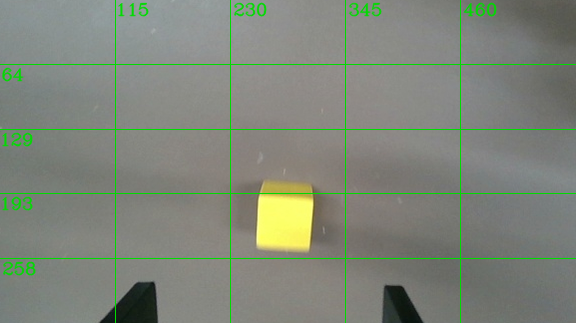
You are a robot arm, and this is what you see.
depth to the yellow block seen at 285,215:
34.9 cm.
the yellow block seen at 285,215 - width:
5.0 cm.
